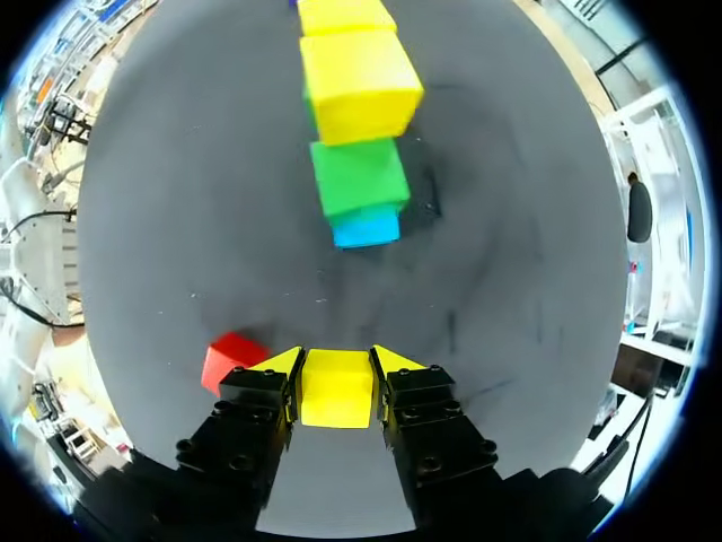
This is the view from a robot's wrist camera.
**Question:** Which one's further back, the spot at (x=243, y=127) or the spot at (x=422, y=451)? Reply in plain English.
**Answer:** Between the spot at (x=422, y=451) and the spot at (x=243, y=127), the one that lies farther from the camera is the spot at (x=243, y=127).

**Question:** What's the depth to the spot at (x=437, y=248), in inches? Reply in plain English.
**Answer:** The depth of the spot at (x=437, y=248) is 5.4 in.

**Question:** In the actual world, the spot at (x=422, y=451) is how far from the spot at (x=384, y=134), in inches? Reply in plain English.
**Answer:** The distance separating the spot at (x=422, y=451) and the spot at (x=384, y=134) is roughly 3.8 in.

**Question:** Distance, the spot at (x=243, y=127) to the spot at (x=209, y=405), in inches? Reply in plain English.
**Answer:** A string stretched from the spot at (x=243, y=127) to the spot at (x=209, y=405) would measure 8.5 in.

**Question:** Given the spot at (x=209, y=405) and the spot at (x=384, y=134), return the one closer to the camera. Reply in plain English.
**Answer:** When the spot at (x=209, y=405) and the spot at (x=384, y=134) are compared by distance to the camera, the closer is the spot at (x=384, y=134).

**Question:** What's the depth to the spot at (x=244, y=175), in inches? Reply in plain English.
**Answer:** Looking through the camera, the spot at (x=244, y=175) is about 5.4 in away.

